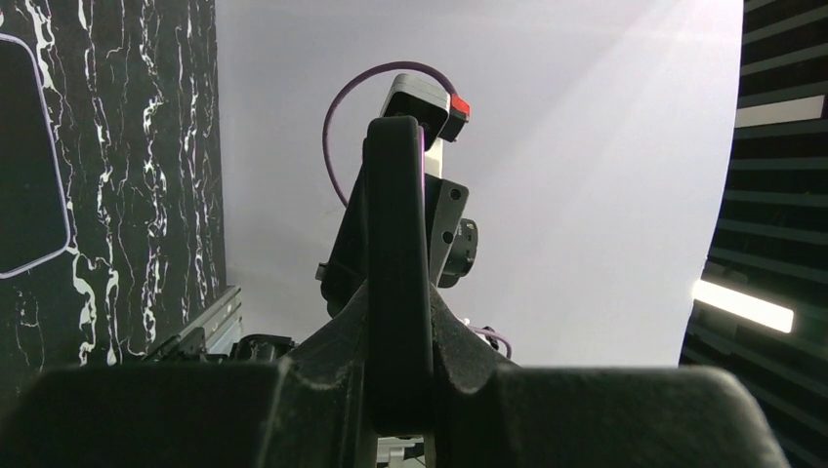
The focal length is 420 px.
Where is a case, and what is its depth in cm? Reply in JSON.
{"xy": [395, 224], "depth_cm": 9.6}
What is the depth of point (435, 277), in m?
0.259
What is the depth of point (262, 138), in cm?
75.4
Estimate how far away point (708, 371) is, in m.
0.035
